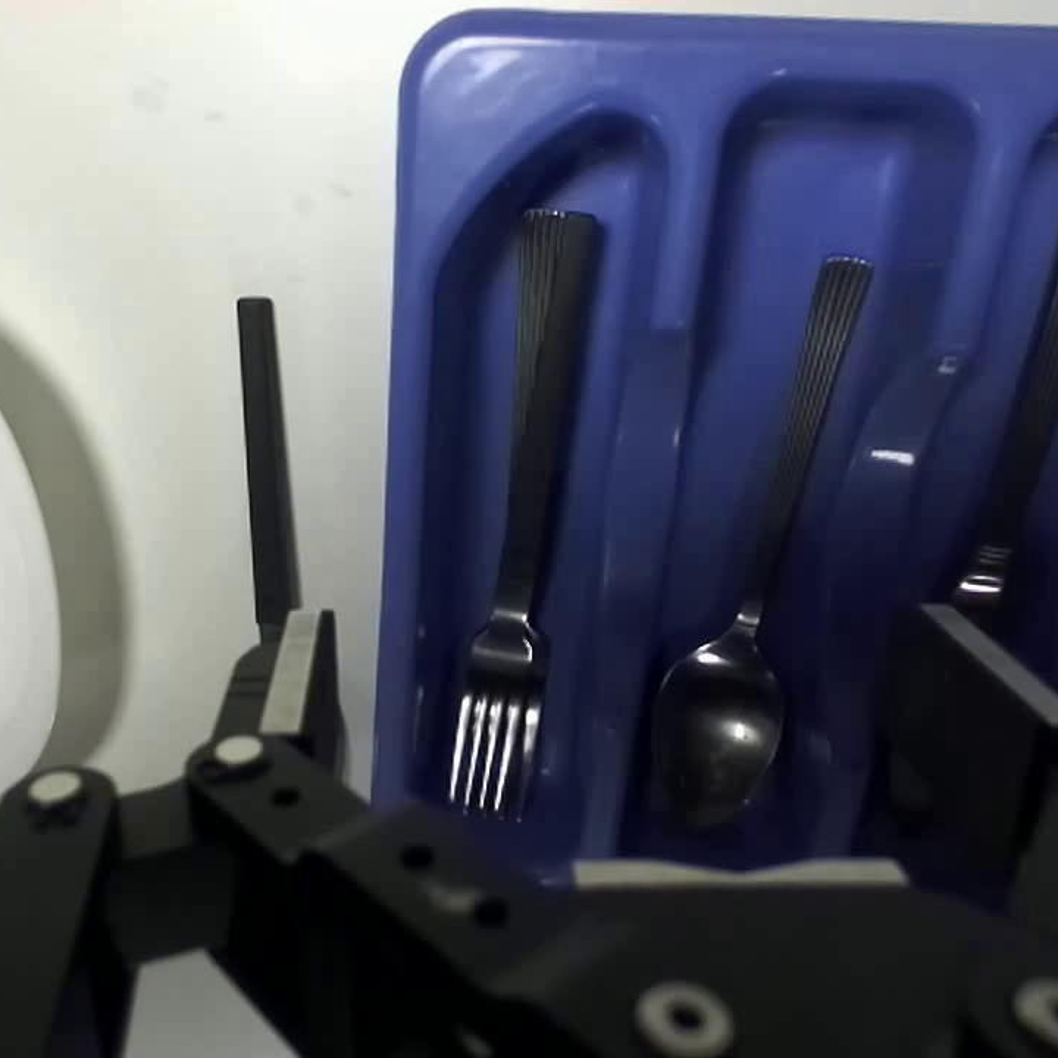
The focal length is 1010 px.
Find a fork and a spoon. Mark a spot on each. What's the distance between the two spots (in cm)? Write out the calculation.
Fork: pixel (509, 656), depth ≈ 33.2 cm
Spoon: pixel (717, 710), depth ≈ 32.2 cm
Difference across the image ≈ 6.8 cm
Depth difference = 33.2 - 32.2 = 1.0 cm
Distance = sqrt(difference across the image^2 + depth difference^2) = sqrt(6.8^2 + 1.0^2) = 6.9 cm
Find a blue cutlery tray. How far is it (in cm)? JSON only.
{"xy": [770, 144], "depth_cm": 27.0}
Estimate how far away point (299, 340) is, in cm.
32.4
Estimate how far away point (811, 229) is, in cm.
27.9
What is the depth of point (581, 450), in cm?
31.0
